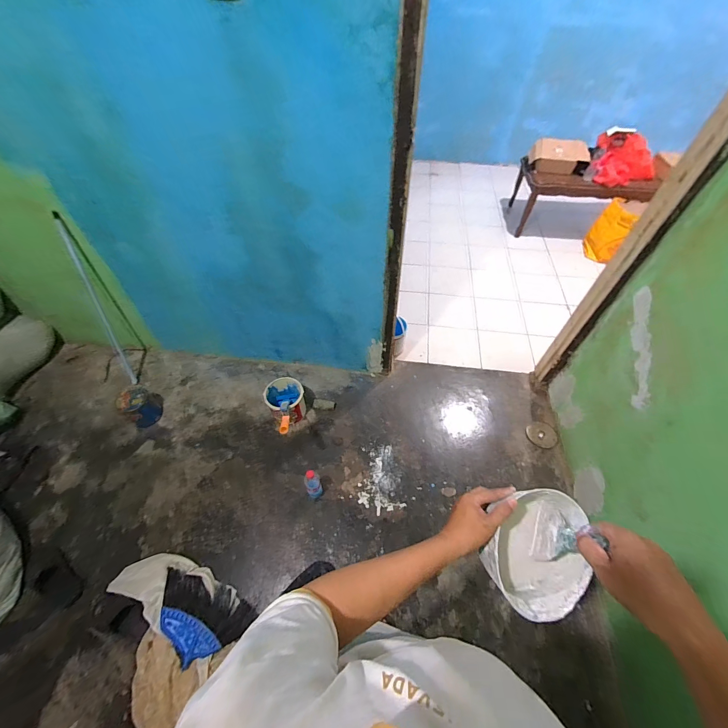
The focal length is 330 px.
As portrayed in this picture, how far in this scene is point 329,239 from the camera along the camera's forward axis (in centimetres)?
131.0

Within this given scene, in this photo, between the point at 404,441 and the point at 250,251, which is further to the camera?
the point at 404,441

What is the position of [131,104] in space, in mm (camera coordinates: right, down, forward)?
(-702, -783, 985)

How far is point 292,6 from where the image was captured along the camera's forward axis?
0.78m

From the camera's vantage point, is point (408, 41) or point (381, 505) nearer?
point (408, 41)

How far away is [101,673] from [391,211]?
1.89m

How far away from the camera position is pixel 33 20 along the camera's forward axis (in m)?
0.84

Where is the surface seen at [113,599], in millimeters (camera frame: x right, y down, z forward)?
(-922, 866, 1200)

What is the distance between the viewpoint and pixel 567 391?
61.66 inches

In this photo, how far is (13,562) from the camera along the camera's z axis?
1.31m

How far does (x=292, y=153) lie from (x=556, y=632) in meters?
1.87

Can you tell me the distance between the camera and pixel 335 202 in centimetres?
118.0

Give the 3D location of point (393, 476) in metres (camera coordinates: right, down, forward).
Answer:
(0.138, 0.531, 1.537)

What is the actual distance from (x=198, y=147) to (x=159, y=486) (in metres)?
1.39

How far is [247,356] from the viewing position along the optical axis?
6.345 feet

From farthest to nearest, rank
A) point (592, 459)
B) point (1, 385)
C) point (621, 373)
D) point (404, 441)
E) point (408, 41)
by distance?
point (1, 385), point (404, 441), point (592, 459), point (621, 373), point (408, 41)

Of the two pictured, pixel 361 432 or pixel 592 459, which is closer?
pixel 592 459

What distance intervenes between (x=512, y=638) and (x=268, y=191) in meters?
1.83

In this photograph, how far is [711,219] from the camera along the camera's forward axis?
0.93 meters

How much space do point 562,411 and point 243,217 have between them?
5.482 ft

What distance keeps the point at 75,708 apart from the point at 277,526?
31.37 inches

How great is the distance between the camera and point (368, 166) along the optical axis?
1106 millimetres

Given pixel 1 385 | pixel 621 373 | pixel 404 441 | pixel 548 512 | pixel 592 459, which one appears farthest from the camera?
pixel 1 385
